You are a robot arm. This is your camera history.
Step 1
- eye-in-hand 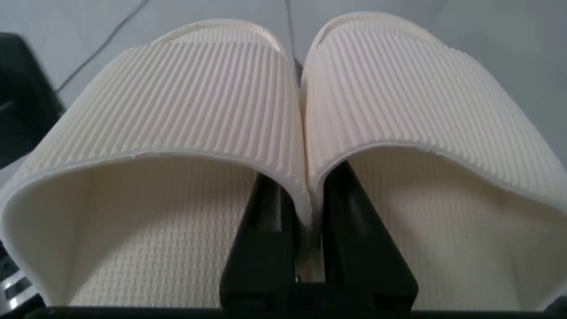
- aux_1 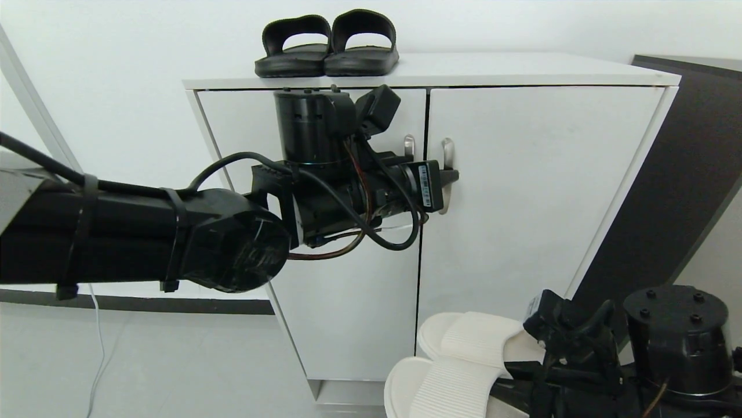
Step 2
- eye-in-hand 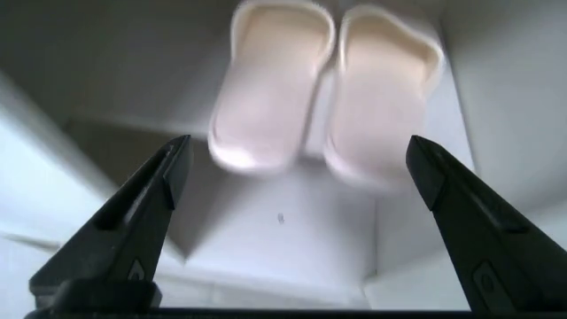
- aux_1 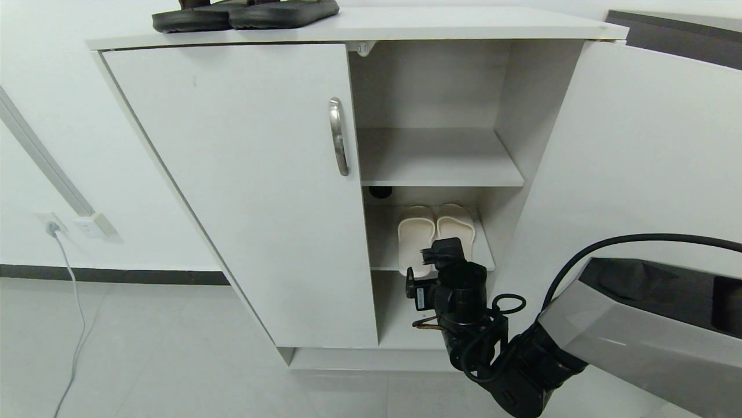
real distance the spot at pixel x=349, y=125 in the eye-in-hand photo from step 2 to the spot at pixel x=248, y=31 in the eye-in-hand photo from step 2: 11.2 cm
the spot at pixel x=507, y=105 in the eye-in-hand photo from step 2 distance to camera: 20.6 cm
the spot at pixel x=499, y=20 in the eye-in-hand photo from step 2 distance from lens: 23.0 cm
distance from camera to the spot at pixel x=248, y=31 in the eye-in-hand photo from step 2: 23.5 cm
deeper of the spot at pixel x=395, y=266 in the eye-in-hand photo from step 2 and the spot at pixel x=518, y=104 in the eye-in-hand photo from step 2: the spot at pixel x=395, y=266 in the eye-in-hand photo from step 2
